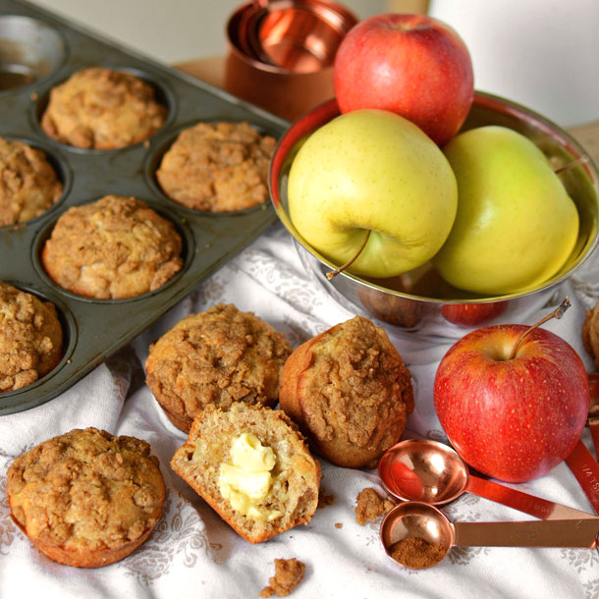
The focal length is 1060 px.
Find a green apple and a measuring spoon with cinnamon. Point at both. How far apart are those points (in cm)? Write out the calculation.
Green apple: pixel (372, 193), depth ≈ 47.0 cm
Measuring spoon with cinnamon: pixel (441, 534), depth ≈ 48.0 cm
Difference in the image plane ≈ 15.6 cm
Depth difference = 48.0 - 47.0 = 1.0 cm
Total distance = √(difference in the image plane² + depth difference²) = √(15.6² + 1.0²) = 15.6 cm
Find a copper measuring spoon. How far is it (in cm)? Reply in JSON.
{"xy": [453, 480], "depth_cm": 50.4}
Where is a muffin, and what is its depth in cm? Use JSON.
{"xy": [86, 497], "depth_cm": 45.5}
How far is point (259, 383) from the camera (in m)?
0.51
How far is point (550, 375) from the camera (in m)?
0.47
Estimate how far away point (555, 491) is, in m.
0.49
